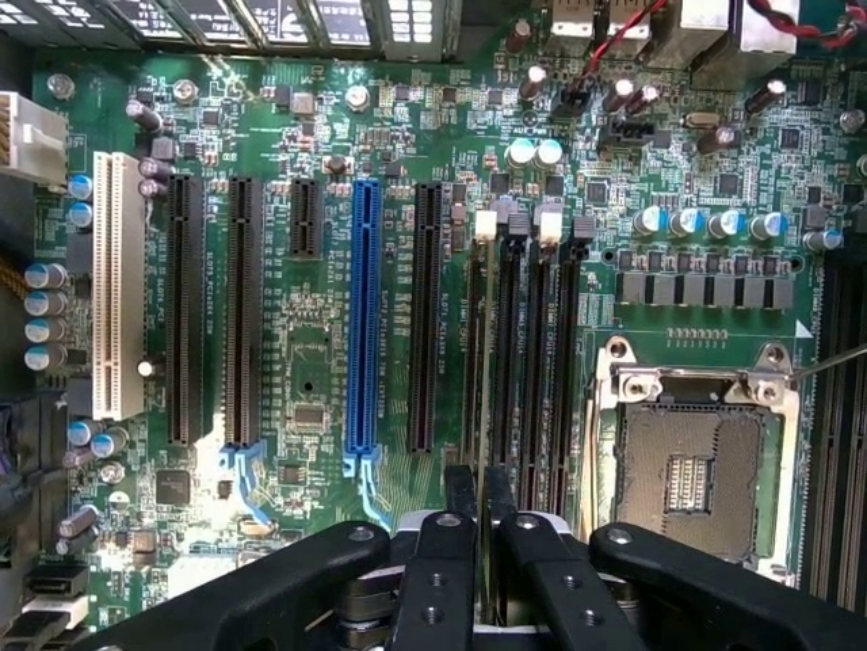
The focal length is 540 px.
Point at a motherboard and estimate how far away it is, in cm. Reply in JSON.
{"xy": [344, 281], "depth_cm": 18.2}
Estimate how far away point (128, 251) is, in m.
0.169
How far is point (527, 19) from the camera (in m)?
0.173
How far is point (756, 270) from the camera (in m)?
0.184
